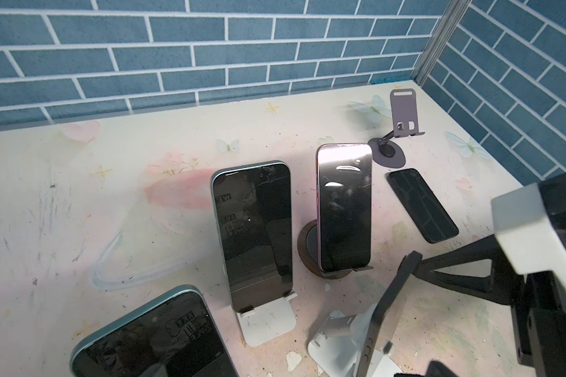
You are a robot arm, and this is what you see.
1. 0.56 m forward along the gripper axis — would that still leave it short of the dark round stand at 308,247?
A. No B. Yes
A. No
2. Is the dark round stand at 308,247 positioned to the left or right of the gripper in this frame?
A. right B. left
A. right
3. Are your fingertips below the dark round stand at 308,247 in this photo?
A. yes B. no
A. yes
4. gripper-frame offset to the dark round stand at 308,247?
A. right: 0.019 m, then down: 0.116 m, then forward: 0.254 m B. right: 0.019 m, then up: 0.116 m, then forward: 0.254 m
A. right: 0.019 m, then down: 0.116 m, then forward: 0.254 m
